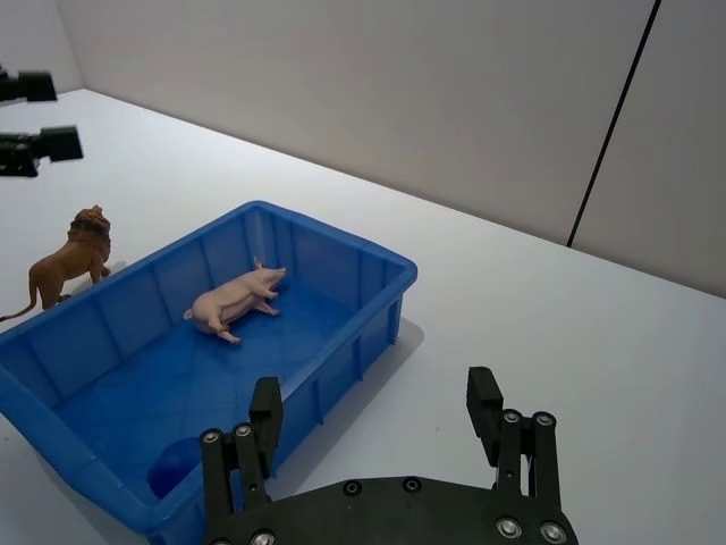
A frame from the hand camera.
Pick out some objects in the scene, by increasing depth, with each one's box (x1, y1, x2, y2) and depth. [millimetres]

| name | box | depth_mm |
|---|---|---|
| dark blue round object | [146, 437, 201, 500] | 273 |
| blue plastic bin | [0, 202, 416, 545] | 335 |
| pink pig figurine | [184, 257, 287, 344] | 352 |
| brown lion figurine | [0, 206, 111, 321] | 392 |

